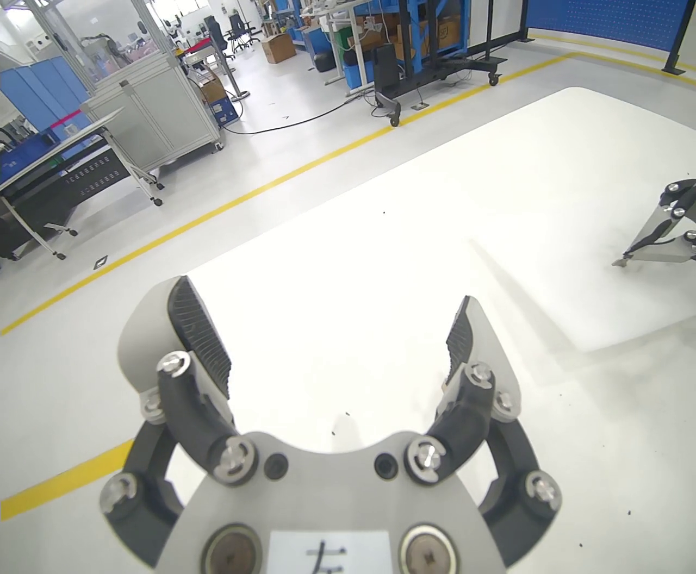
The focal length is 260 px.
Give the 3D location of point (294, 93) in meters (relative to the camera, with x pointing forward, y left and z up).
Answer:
(3.256, 0.561, 2.494)

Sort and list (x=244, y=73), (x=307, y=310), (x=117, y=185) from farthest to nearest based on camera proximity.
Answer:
(x=244, y=73) > (x=117, y=185) > (x=307, y=310)

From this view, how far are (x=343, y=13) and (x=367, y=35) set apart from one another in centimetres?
50.4

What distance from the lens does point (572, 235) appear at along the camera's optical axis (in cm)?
32.2

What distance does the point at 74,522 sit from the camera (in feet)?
2.966

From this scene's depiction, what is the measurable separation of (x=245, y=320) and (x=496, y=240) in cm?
36.6

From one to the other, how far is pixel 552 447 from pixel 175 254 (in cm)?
210.9

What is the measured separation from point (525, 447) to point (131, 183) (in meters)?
3.918

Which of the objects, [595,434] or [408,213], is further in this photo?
[408,213]

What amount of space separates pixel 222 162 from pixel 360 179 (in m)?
1.609

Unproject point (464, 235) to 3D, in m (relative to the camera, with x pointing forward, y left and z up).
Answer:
(0.366, -0.179, 0.073)

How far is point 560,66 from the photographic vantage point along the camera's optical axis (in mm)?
2003

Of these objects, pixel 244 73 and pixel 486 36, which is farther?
pixel 244 73

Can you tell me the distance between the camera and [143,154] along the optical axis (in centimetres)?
254.2

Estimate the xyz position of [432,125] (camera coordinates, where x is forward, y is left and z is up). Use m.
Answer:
(1.892, -0.706, 1.208)

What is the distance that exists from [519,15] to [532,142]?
354.5 cm

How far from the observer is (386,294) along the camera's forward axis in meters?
0.342

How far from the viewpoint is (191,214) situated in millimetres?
2079

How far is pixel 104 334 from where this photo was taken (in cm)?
151.3

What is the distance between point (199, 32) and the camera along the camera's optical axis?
498.7cm

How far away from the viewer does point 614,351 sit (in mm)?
242

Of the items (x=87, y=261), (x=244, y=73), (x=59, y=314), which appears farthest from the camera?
(x=244, y=73)

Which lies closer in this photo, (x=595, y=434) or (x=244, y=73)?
(x=595, y=434)
